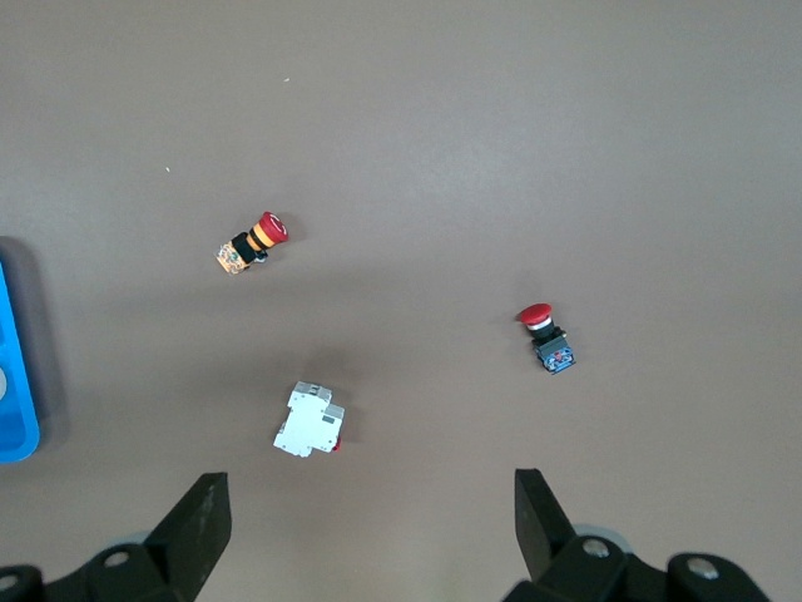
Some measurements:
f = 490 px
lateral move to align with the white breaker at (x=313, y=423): 3.5in to the left
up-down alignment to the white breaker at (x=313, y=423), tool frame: 4.9in down
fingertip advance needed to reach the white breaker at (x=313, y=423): 15.3in
